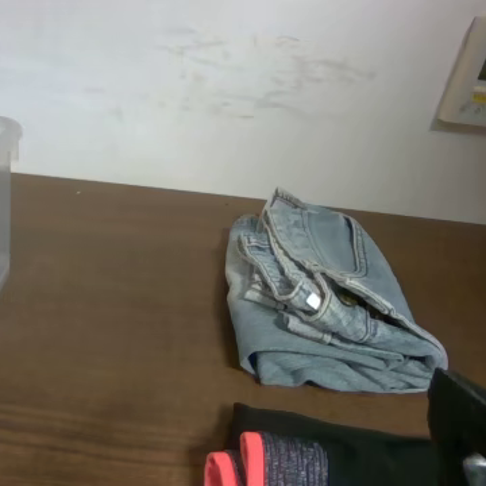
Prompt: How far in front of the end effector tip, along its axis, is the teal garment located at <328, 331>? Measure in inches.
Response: 8.6 in.

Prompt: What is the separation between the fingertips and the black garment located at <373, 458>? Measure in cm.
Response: 20.6 cm.

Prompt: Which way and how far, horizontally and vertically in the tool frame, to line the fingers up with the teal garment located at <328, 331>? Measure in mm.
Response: Right by 114 mm and down by 141 mm.

